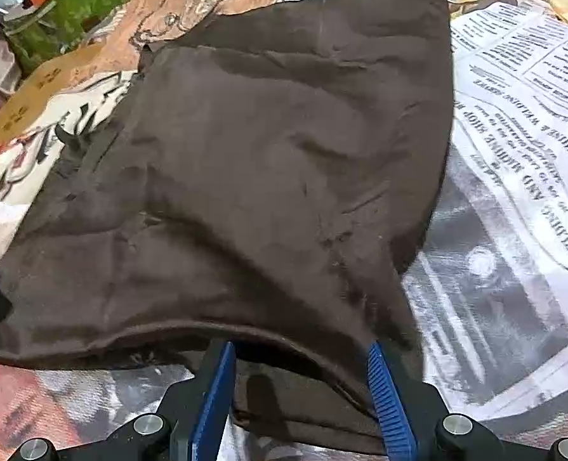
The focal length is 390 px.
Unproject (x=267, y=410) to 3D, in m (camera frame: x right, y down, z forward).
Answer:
(-0.006, 0.065, 0.132)

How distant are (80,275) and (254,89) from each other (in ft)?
0.478

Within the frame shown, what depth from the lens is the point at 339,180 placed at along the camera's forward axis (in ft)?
0.571

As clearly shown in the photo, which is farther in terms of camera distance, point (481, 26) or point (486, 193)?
point (481, 26)

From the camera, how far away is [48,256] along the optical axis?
0.640 ft

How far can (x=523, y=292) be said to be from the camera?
0.131m

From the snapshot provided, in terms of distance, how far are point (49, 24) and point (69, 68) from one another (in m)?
0.861

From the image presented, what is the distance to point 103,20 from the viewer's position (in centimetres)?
100.7

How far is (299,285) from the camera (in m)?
0.146

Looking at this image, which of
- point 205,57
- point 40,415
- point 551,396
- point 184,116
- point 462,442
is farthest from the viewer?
point 205,57

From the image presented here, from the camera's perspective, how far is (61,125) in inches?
14.34

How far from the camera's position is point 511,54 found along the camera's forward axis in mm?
197

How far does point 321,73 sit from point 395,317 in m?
0.155

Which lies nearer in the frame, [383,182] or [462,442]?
[462,442]

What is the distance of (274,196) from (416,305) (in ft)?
0.253

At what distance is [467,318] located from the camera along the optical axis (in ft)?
0.451

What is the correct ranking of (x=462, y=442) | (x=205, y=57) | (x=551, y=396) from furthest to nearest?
(x=205, y=57) > (x=551, y=396) > (x=462, y=442)

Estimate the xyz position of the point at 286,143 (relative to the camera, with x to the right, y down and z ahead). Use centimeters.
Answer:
(0.1, -4.4, 19.5)

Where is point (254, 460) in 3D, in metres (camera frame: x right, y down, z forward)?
(-0.011, 0.083, 0.125)

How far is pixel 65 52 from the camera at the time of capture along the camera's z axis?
1393 millimetres

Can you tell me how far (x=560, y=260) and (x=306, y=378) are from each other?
0.361ft

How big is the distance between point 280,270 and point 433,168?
0.079 meters

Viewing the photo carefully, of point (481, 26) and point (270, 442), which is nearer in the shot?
point (270, 442)
